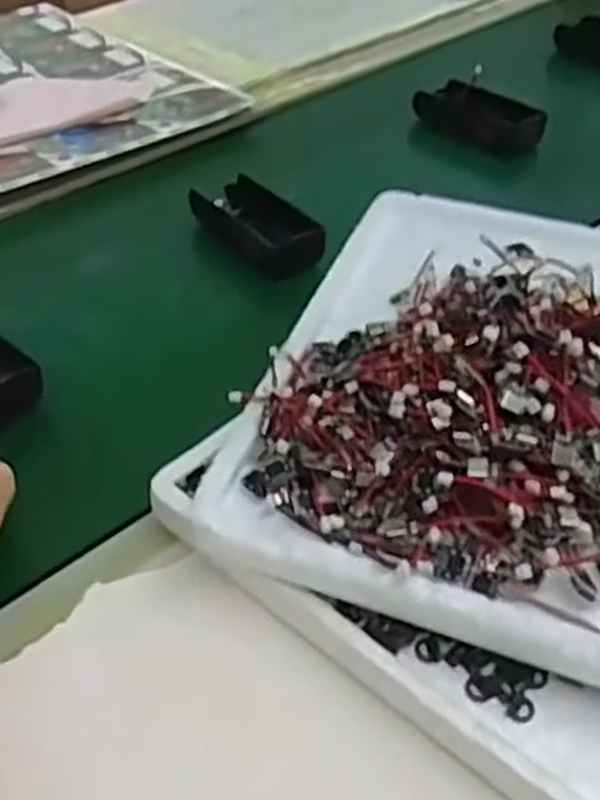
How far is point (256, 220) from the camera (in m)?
0.57
